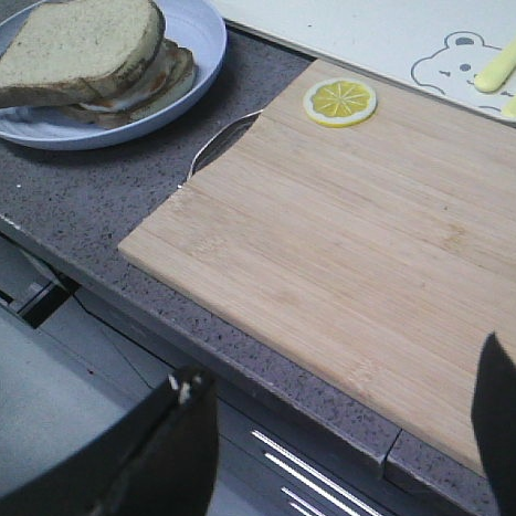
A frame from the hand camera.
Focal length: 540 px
Question: What's the planar correction from the current tool axis to the sandwich @ (96,60) (centimeters)? Use signs: + is left and up.
Answer: [18.0, 6.2]

Question: Robot self-check: advance 66cm in gripper direction; still short of the sandwich @ (96,60)? Write 1 for yes and 0 for no.
Answer: 0

